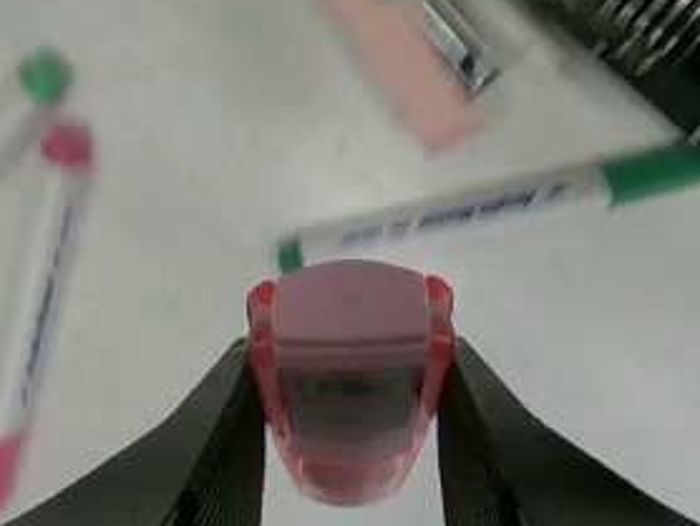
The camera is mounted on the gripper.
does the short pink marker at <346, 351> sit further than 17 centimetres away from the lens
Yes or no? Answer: no
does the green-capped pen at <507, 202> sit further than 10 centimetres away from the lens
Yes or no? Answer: yes
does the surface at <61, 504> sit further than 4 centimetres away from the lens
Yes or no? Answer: yes
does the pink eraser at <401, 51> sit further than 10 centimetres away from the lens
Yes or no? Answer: yes
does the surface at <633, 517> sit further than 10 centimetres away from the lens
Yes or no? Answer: no
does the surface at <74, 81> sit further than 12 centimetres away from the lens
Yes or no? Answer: yes
